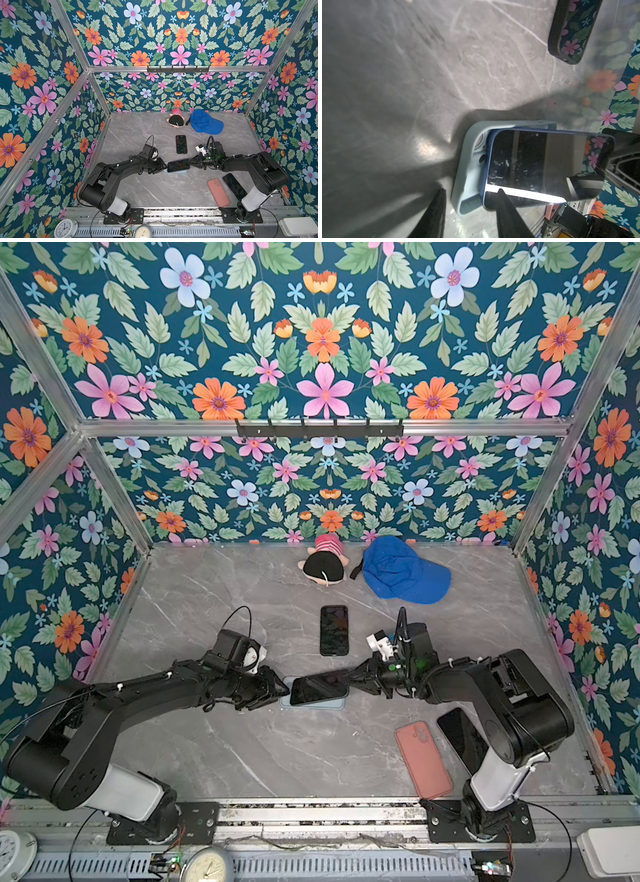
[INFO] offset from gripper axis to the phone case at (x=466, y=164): Left 0 centimetres; up 2 centimetres
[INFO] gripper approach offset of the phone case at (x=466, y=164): 1 centimetre
